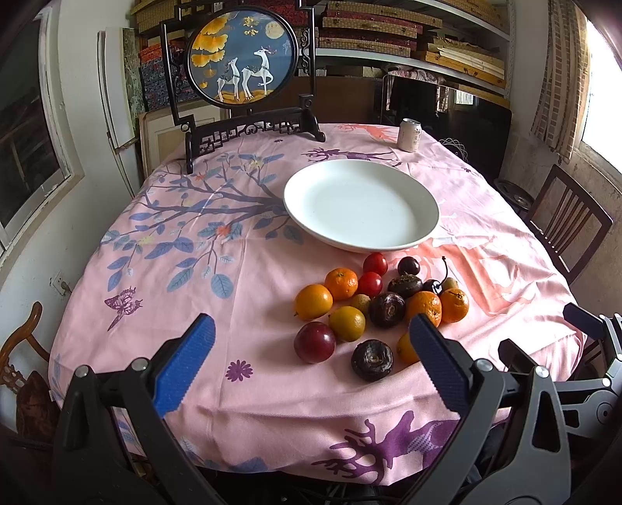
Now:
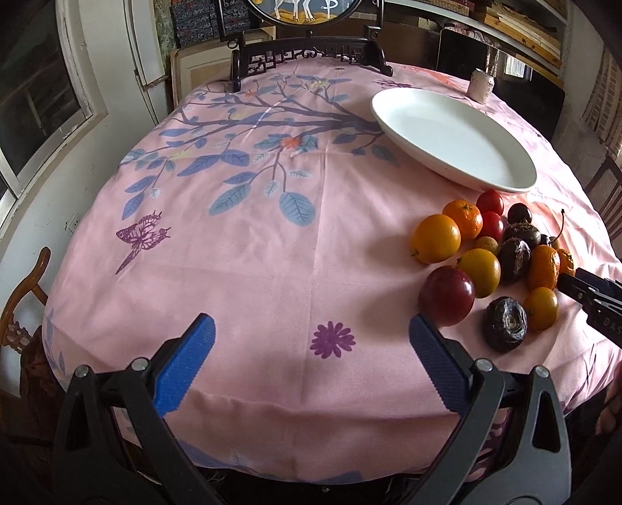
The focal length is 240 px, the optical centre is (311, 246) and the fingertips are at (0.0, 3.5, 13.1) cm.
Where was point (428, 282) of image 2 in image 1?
[297, 335]
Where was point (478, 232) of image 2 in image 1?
[353, 292]
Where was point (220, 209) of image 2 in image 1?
[174, 288]
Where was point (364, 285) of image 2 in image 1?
[261, 337]
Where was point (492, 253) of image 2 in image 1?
[357, 308]
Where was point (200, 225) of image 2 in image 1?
[161, 299]
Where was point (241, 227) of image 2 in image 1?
[186, 301]
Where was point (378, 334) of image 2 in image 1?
[268, 367]
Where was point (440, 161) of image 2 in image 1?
[328, 238]
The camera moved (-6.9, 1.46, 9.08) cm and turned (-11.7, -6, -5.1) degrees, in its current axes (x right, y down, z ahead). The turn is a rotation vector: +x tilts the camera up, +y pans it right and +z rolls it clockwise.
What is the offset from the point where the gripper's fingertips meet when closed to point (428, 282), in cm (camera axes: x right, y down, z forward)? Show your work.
Match in image 1: (297, 335)
Lens distortion: too large to triangulate
Depth ≈ 13.6 cm
Right of the camera ≈ 7.4 cm
Down from the camera ≈ 2.3 cm
Offset = (right, down, depth) - fingertips = (7.4, 2.3, 13.6) - (0.0, 3.5, 13.1) = (7.4, -1.2, 0.5) cm
Is that point where the fingertips would close? no
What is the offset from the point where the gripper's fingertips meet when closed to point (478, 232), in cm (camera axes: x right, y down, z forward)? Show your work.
Match in image 1: (353, 292)
Lens distortion: too large to triangulate
Depth ≈ 16.2 cm
Right of the camera ≈ 13.8 cm
Down from the camera ≈ -1.1 cm
Offset = (right, down, depth) - fingertips = (13.8, -1.1, 16.2) - (0.0, 3.5, 13.1) = (13.8, -4.6, 3.1) cm
Is that point where the fingertips would close? no
